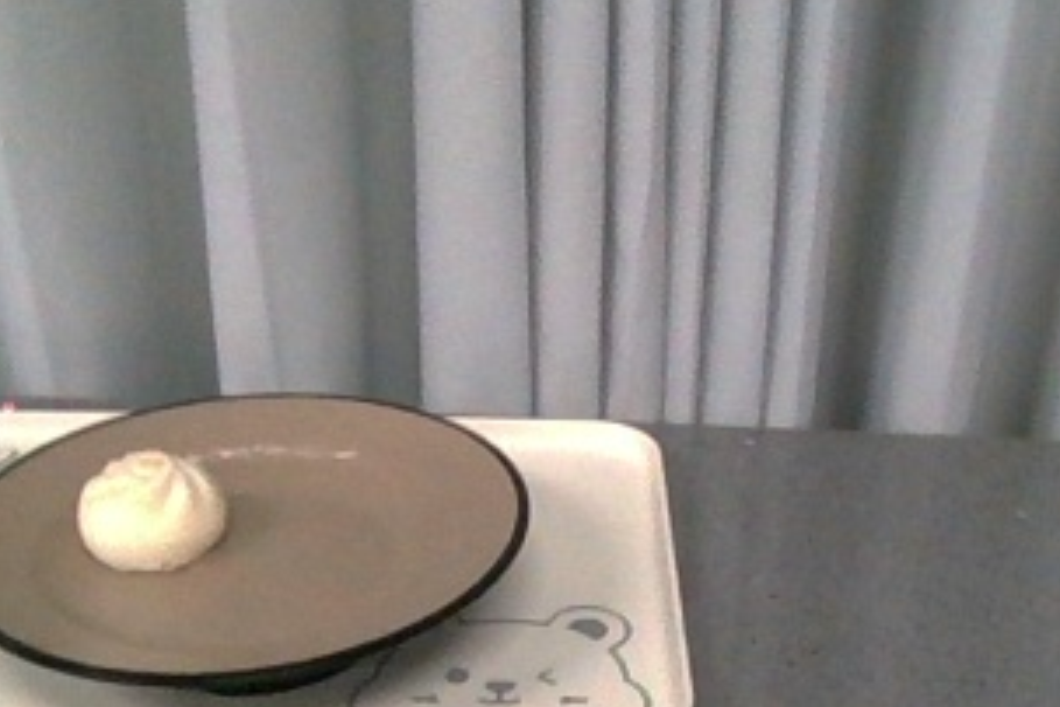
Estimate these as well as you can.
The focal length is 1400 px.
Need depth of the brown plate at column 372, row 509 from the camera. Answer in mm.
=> It's roughly 604 millimeters from the lens.
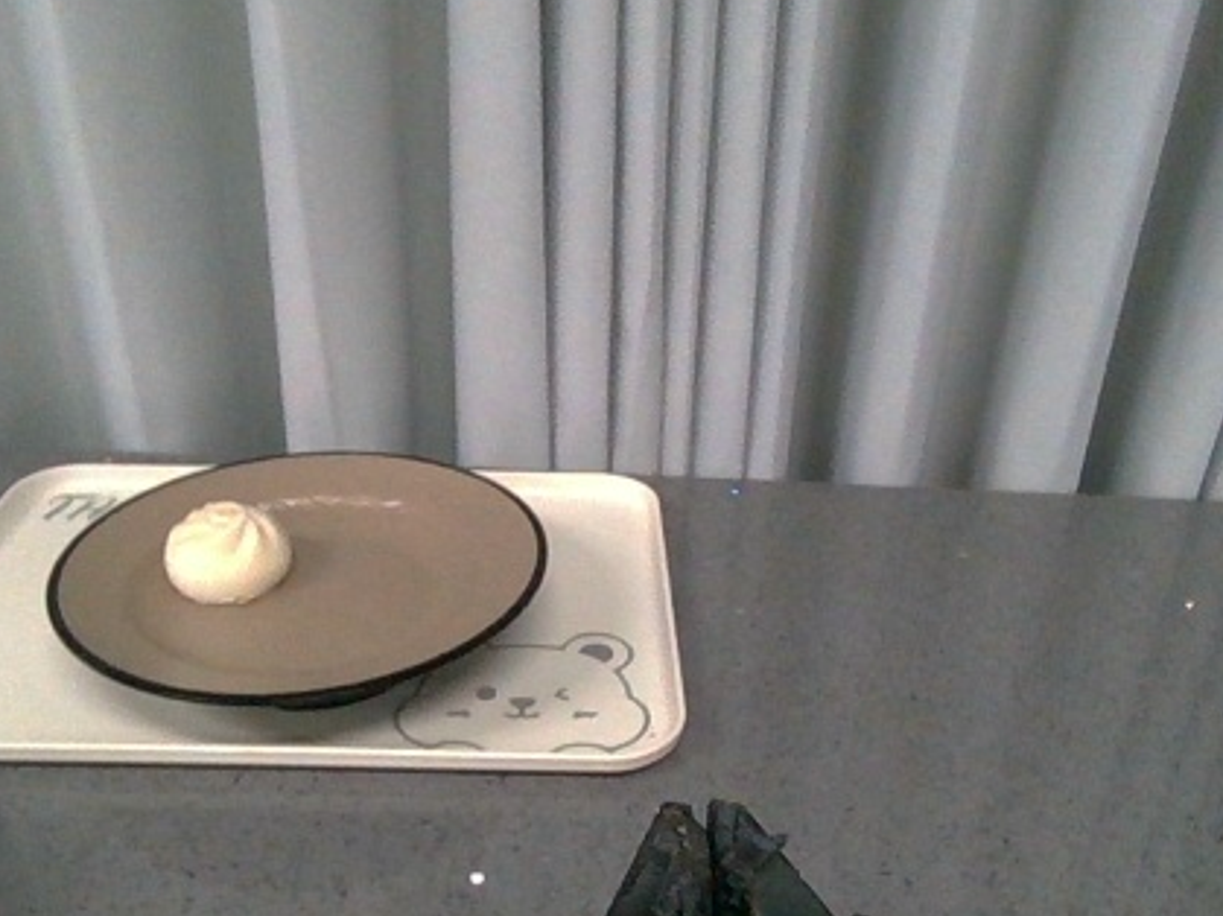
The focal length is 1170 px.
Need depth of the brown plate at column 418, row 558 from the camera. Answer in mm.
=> It's roughly 590 millimeters from the lens.
